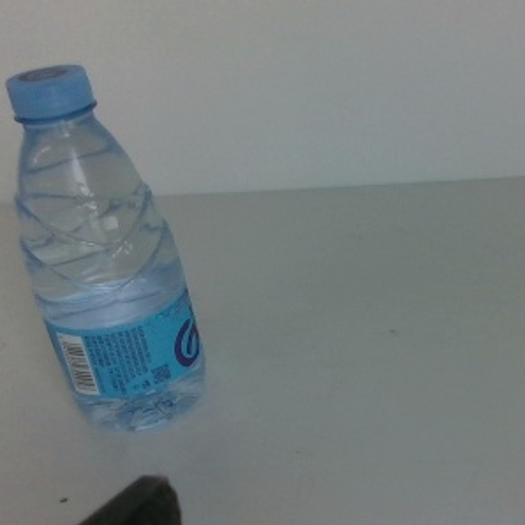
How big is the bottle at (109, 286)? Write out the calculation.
Physical size ≈ 16.7 cm
Edge pixels: (46, 69), (151, 428)
Size in the image = √((151 - 46)² + (428 - 69)²) = 374 px
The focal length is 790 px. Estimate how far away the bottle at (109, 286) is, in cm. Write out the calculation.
Depth = focal length · physical size / size in the image = 790 · 16.7 / 374 = 35.3 cm
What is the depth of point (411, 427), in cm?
37.4
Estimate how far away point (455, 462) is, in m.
0.350
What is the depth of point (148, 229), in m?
0.352
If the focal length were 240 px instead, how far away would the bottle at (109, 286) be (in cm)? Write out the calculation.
Depth = focal length · physical size / size in the image = 240 · 16.7 / 374 = 10.7 cm
